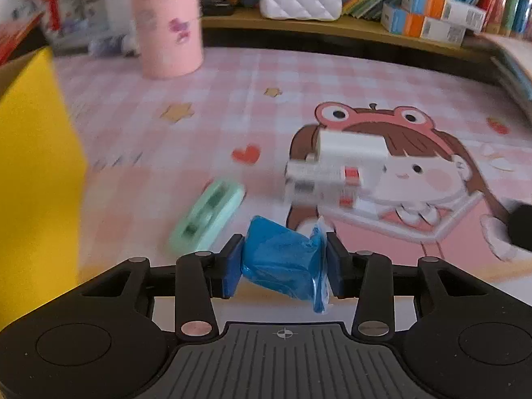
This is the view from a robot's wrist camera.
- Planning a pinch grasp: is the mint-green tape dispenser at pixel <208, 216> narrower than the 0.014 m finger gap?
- No.
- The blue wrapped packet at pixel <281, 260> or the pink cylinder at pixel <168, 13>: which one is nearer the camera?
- The blue wrapped packet.
